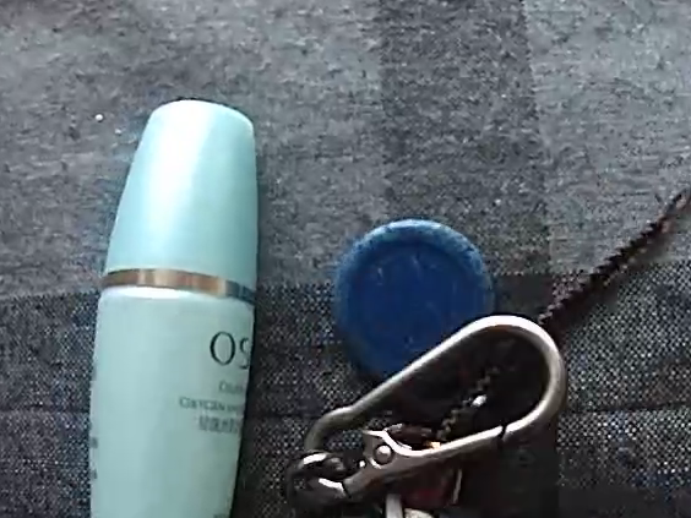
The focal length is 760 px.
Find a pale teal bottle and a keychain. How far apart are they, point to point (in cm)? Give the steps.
Pale teal bottle: pixel (174, 372), depth ≈ 10.9 cm
Keychain: pixel (435, 403), depth ≈ 11.7 cm
Gap in the image plane ≈ 3.9 cm
Depth gap = 11.7 − 10.9 = 0.8 cm
Total distance = √(gap in the image plane² + depth gap²) = √(3.9² + 0.8²) = 4.0 cm
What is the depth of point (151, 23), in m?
0.139
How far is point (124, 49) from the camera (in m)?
0.139
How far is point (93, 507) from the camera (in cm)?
10.9
